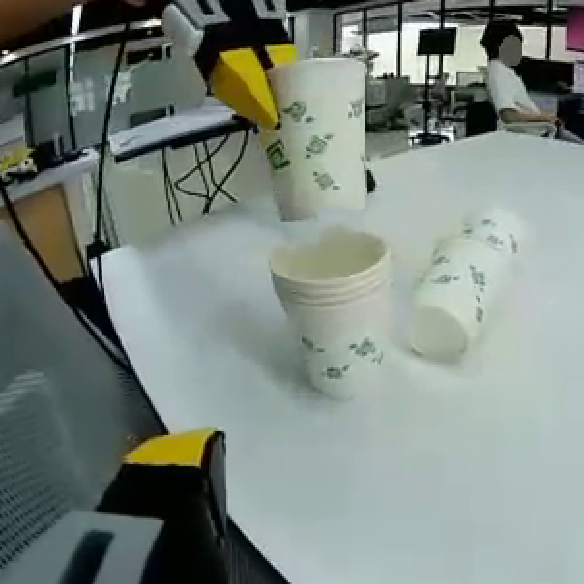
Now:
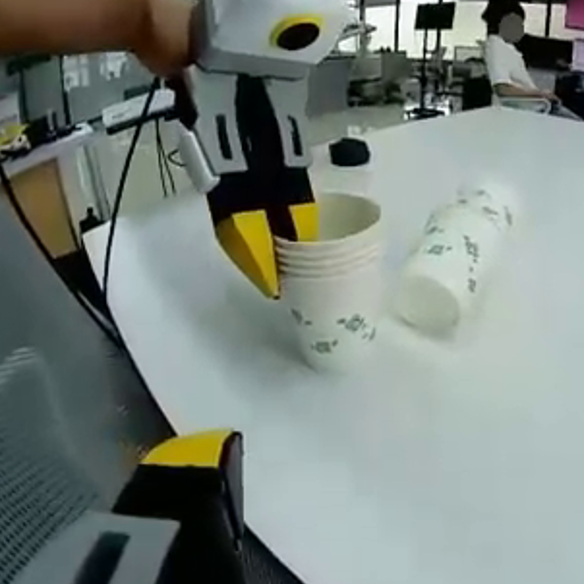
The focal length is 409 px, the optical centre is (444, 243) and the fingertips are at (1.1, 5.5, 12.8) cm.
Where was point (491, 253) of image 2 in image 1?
[497, 281]
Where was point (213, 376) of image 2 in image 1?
[222, 401]
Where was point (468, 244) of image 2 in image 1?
[475, 274]
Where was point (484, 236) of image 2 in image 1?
[490, 265]
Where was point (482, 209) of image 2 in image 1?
[487, 239]
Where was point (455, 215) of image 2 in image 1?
[461, 245]
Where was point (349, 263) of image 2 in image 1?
[356, 292]
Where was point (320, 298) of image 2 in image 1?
[329, 326]
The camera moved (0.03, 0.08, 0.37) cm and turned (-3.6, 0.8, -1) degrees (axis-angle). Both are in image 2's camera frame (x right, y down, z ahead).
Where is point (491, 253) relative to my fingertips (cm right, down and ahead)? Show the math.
Same point in image 1: (497, 281)
Lens distortion: small
With the camera's turn undone = (497, 281) rotated by (3.6, -0.8, 1) degrees = (491, 256)
Shift in y = 256 - 253 = 3 px, too small to triangulate
Depth: about 31.1 cm
Right of the camera = (x - centre x) * depth / focal length = (491 - 444) * 31.1 / 409 = 3.6 cm
Down from the camera = (y - centre y) * depth / focal length = (253 - 243) * 31.1 / 409 = 0.8 cm
Offset = (right, down, depth) - fingertips = (3.6, 0.8, 31.1) - (1.1, 5.5, 12.8) = (2.5, -4.7, 18.3) cm
Would the fingertips close on that exact spot? no
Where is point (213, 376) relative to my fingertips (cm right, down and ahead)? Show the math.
Same point in image 1: (222, 401)
Lens distortion: too large to triangulate
Depth: about 24.2 cm
Right of the camera: about -16.1 cm
Down from the camera: about 9.3 cm
Offset = (right, down, depth) - fingertips = (-16.1, 9.3, 24.2) - (1.1, 5.5, 12.8) = (-17.2, 3.8, 11.4) cm
Would the fingertips close on that exact spot? no
